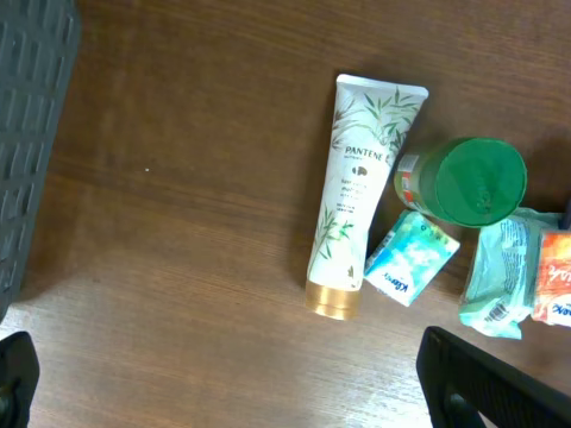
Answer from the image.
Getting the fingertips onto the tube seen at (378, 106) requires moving 12.6 cm right, 1.1 cm up and 26.5 cm forward.
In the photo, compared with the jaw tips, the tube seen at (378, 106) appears higher.
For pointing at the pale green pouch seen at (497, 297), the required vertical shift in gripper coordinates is down.
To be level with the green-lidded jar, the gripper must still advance 19.1 cm.
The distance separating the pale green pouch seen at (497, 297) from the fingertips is 33.8 cm.
